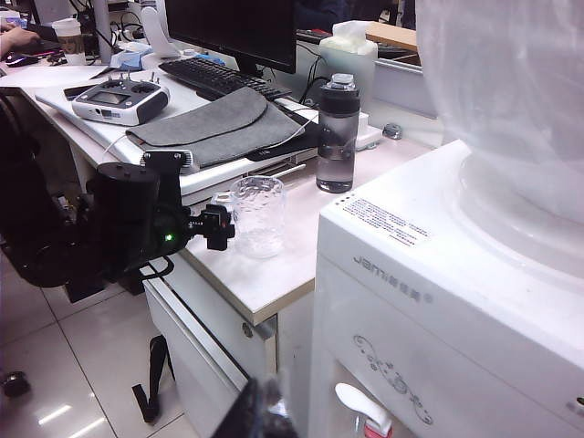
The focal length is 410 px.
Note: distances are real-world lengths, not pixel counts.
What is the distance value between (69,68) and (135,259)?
1.320 meters

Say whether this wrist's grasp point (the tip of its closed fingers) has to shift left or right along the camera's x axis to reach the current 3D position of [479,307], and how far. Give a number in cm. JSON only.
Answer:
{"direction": "right", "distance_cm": 11.8}

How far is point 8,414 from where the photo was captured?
1.227 m

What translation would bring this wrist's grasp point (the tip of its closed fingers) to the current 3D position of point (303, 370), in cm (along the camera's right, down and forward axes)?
(1.8, 20.1, 55.4)

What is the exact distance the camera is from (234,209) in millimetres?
561

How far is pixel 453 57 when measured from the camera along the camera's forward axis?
0.861 ft

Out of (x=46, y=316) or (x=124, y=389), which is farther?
(x=46, y=316)

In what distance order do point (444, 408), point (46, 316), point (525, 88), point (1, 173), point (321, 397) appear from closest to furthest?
1. point (525, 88)
2. point (444, 408)
3. point (1, 173)
4. point (321, 397)
5. point (46, 316)

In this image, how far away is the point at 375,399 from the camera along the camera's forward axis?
1.197ft

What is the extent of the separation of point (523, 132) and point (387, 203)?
0.126 metres

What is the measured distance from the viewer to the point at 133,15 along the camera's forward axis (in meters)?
1.734

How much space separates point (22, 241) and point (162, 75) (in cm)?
98.8

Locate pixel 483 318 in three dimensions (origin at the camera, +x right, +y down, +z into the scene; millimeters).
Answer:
(111, 60, 250)

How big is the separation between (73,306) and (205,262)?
125.8 centimetres

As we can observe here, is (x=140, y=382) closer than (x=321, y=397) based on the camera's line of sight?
No

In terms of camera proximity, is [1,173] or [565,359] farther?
[1,173]

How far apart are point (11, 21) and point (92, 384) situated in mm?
1417

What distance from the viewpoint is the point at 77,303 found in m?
1.609

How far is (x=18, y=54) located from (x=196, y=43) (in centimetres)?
82.8

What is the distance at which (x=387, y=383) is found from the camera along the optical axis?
34.3 cm

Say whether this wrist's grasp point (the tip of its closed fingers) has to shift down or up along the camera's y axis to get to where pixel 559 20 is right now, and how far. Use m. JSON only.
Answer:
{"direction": "up", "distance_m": 0.127}

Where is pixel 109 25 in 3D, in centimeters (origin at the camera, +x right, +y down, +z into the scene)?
(-65.2, -66.7, 144.5)

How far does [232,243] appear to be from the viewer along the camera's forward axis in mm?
640

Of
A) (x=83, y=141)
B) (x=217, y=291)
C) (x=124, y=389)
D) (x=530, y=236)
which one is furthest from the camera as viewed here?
(x=124, y=389)

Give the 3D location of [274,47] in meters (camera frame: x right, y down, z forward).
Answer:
(-0.052, -0.381, 0.935)

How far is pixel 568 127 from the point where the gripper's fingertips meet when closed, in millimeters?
199

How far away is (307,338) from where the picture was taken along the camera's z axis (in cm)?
61.9
